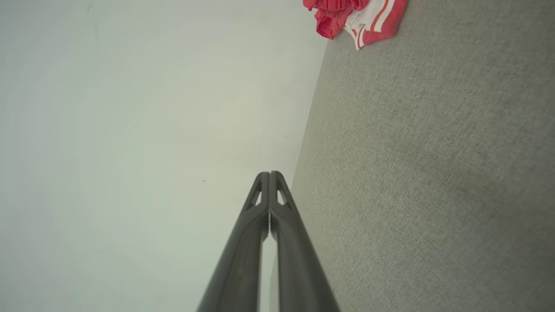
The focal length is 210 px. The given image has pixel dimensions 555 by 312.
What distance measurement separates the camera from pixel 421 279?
0.502 feet

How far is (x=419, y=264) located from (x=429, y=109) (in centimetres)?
11.8

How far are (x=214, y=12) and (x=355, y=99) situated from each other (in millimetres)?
452

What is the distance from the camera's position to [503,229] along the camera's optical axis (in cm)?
10.9

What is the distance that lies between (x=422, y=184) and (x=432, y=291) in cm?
7.7

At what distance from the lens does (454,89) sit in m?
0.14

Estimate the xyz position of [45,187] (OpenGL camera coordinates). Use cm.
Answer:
(-71.1, -4.9, -60.7)

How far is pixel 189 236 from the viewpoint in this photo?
0.76 meters

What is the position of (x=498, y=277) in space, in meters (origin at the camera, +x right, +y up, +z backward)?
(0.122, -0.059, -0.109)

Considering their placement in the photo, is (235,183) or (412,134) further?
(235,183)

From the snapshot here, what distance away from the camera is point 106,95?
553 mm

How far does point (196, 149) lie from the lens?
0.65 m

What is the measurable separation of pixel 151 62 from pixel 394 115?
599 mm

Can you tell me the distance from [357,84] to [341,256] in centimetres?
21.5

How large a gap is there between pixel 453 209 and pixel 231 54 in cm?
57.4

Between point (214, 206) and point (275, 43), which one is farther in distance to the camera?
point (214, 206)

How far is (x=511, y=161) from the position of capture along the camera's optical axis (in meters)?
0.11

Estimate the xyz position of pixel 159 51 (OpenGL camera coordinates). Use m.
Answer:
(-0.301, 0.307, -0.525)

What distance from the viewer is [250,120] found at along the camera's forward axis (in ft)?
2.02

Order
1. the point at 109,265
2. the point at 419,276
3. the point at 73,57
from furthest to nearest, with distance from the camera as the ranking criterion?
the point at 109,265
the point at 73,57
the point at 419,276

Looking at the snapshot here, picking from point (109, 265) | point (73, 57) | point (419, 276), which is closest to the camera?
point (419, 276)

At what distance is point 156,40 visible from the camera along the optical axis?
1.681 feet
